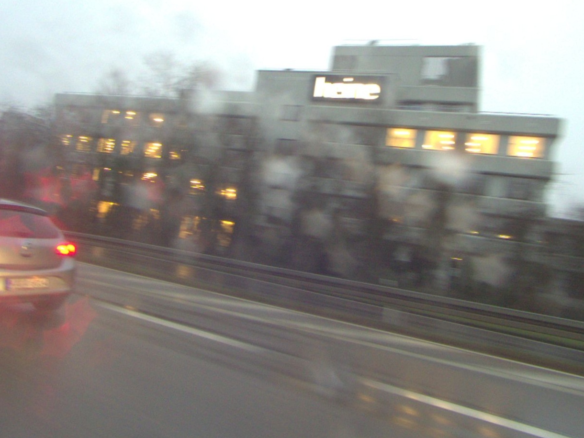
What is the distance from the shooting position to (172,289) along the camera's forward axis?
10473mm

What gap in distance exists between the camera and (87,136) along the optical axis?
3508 centimetres

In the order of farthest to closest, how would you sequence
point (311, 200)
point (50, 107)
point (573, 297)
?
point (50, 107) > point (311, 200) > point (573, 297)

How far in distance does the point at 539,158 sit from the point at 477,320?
37.4m

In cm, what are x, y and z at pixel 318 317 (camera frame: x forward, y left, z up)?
(932, -52, -189)

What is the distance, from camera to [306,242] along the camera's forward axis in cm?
3078

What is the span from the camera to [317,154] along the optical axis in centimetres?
3302

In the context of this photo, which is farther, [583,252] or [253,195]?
[253,195]

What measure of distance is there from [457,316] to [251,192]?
75.9 ft

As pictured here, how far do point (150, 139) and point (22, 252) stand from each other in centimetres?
3541

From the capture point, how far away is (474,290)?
29.4 metres

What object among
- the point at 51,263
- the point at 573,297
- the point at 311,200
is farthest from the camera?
the point at 311,200

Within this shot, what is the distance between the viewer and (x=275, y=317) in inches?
343

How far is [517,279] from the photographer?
101ft

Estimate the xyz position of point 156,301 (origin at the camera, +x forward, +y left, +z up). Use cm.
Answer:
(852, 248, -145)

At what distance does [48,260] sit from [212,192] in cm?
2790

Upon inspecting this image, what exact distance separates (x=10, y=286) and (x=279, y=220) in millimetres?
26775

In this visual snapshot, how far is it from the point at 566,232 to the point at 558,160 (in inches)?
738

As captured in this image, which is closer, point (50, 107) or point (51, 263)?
point (51, 263)

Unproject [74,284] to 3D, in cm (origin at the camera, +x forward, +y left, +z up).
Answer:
(533, 248, -72)

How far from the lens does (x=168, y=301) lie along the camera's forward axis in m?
8.75

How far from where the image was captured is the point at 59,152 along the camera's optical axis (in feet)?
149

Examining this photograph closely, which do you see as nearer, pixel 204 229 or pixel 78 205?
pixel 204 229
